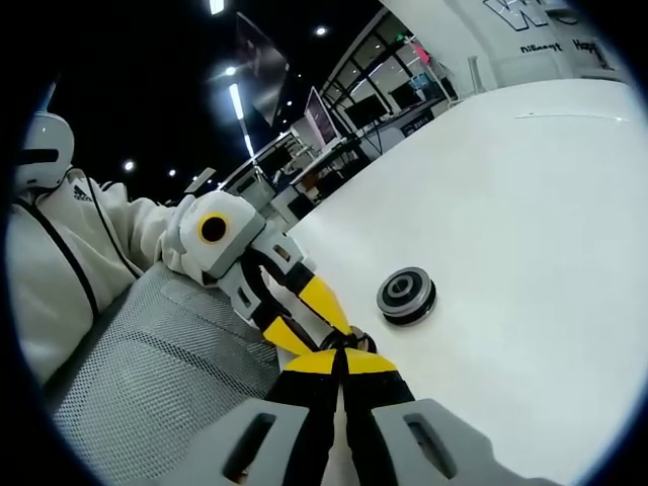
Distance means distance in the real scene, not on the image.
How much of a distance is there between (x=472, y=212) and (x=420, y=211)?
73mm

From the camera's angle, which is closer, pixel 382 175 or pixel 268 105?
pixel 382 175

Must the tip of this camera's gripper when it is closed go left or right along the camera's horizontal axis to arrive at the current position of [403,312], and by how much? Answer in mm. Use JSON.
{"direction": "right", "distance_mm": 41}

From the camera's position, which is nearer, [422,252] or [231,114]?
[422,252]

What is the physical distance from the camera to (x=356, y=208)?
39.6 cm

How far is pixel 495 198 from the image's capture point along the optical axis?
0.164 meters

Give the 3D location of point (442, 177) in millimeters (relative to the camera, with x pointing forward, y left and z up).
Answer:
(271, -159, 104)

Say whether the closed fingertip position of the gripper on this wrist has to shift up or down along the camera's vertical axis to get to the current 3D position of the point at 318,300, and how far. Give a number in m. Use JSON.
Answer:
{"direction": "up", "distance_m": 0.026}

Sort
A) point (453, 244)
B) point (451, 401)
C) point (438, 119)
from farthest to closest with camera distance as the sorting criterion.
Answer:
1. point (438, 119)
2. point (453, 244)
3. point (451, 401)

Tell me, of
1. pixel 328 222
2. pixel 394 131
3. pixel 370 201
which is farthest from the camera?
pixel 394 131

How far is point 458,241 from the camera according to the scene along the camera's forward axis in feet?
0.539

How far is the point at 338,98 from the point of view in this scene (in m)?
4.107

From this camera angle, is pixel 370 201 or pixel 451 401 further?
pixel 370 201

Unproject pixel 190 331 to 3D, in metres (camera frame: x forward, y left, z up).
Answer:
(0.190, 0.160, -0.092)

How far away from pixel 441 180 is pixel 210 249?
11.64 inches

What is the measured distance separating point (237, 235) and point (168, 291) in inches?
6.22

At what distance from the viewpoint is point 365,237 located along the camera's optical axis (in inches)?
11.25

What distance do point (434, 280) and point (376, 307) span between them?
53 mm

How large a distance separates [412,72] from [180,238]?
3.891m

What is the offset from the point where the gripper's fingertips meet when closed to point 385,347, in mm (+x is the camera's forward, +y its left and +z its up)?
(9, -32, -6)

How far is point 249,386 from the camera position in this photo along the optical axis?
183 mm

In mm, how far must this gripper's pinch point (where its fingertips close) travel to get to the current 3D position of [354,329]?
21

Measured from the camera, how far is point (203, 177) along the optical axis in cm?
435.5

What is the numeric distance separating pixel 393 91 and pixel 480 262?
367.9cm

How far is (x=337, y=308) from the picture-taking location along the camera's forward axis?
0.144 m

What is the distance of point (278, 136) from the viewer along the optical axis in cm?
497.1

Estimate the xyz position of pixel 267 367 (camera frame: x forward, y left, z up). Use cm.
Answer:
(22.8, 8.1, -14.5)
